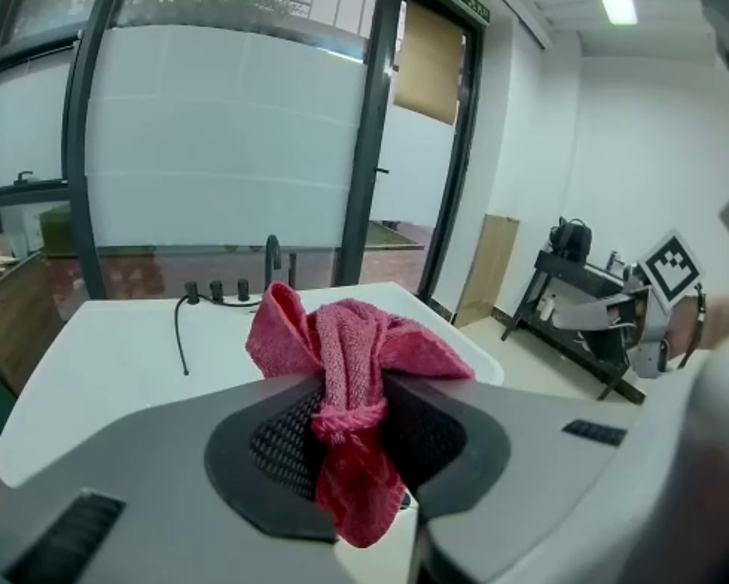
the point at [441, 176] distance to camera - 1.5 m
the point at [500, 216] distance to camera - 1.6 m
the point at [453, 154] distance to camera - 1.5 m
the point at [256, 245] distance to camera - 1.2 m
